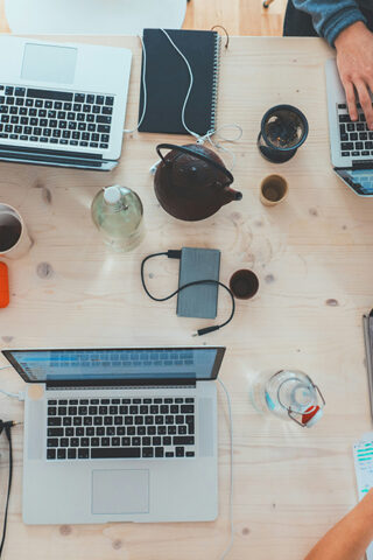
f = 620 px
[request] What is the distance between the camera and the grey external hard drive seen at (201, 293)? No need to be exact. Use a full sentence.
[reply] By my estimate, the grey external hard drive seen at (201, 293) is 1184mm from the camera.
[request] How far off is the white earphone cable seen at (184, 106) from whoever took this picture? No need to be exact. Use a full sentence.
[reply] The distance between the lens and the white earphone cable seen at (184, 106) is 1230mm.
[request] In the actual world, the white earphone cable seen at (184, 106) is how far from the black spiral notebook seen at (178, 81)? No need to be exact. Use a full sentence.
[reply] The vector from the white earphone cable seen at (184, 106) to the black spiral notebook seen at (178, 81) has a length of 55mm.
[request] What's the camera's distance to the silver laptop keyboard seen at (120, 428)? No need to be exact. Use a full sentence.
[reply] The distance between the lens and the silver laptop keyboard seen at (120, 428) is 1140mm.
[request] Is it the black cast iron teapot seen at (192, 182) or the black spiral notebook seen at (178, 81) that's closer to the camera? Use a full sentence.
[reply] Of the black cast iron teapot seen at (192, 182) and the black spiral notebook seen at (178, 81), the lower depth value goes to the black cast iron teapot.
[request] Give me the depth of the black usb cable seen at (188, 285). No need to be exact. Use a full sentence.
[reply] From the lens, the black usb cable seen at (188, 285) is about 1182mm away.
